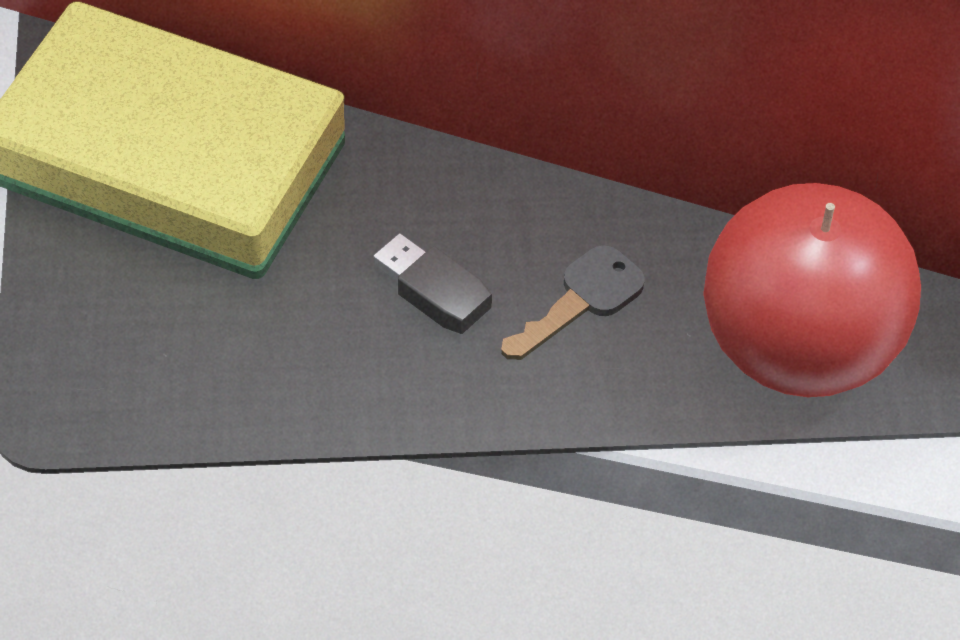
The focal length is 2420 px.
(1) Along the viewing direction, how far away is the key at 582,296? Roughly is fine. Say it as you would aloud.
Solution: Seventy-four centimetres
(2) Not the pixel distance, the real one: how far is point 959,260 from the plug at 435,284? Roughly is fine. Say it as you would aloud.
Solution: Sixteen centimetres
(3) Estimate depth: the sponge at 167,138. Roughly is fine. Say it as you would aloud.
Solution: Seventy-five centimetres
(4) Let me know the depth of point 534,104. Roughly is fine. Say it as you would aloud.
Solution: Seventy-six centimetres
